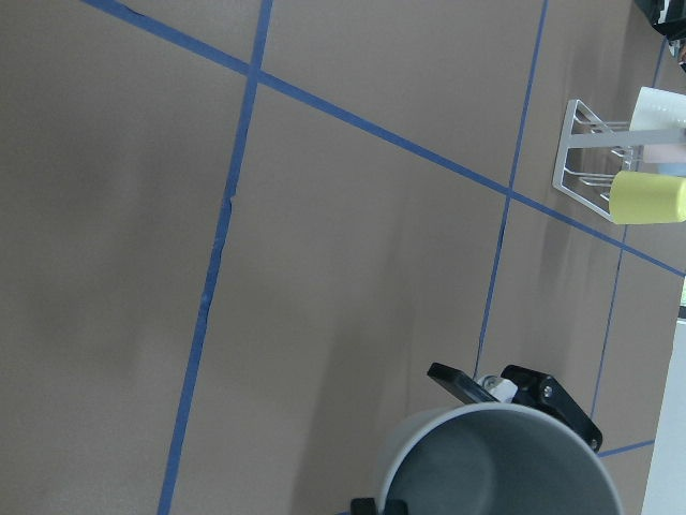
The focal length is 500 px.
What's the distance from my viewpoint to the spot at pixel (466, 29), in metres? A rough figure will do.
0.57 metres
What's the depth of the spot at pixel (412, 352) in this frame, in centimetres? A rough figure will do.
57 centimetres
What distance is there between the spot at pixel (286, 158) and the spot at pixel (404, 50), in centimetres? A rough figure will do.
18 centimetres
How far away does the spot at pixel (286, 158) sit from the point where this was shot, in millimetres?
430 millimetres
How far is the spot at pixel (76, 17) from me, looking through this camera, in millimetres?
317 millimetres
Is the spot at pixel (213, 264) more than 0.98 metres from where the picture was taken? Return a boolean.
false
